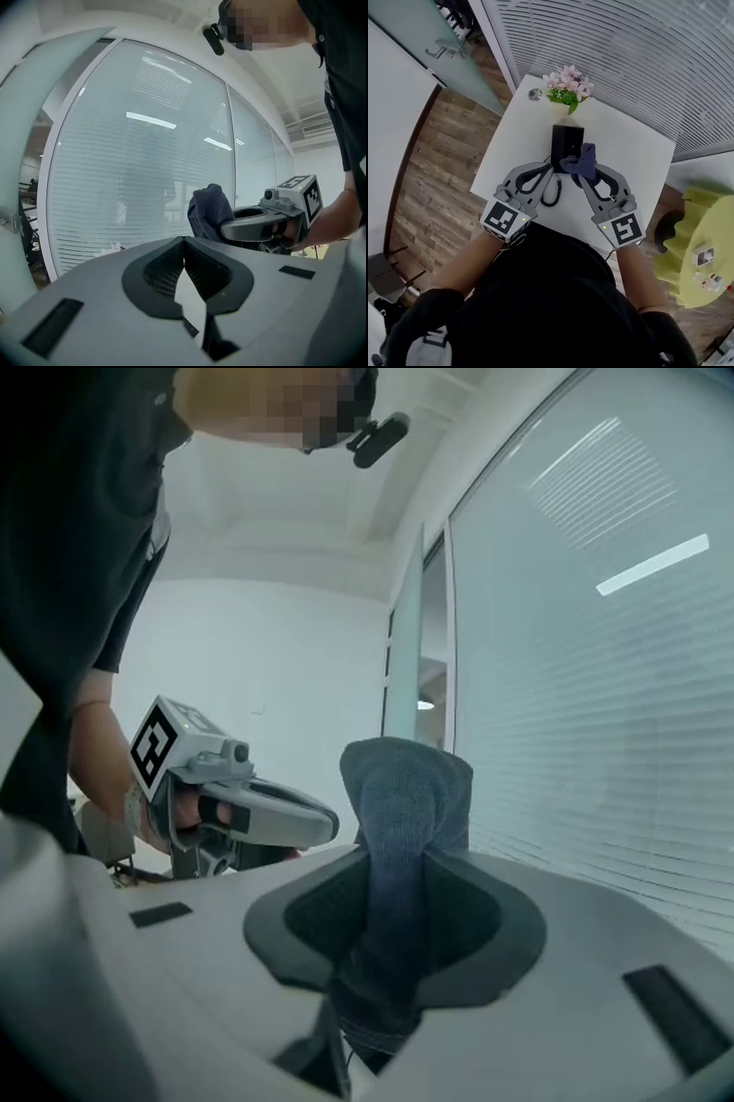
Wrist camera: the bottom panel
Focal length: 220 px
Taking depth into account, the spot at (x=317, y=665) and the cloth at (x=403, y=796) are 158.2 cm apart.
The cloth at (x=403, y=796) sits 10.3 cm from the camera.
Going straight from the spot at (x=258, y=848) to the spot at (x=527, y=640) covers 62.1 cm.
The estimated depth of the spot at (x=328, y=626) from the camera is 156.3 cm.
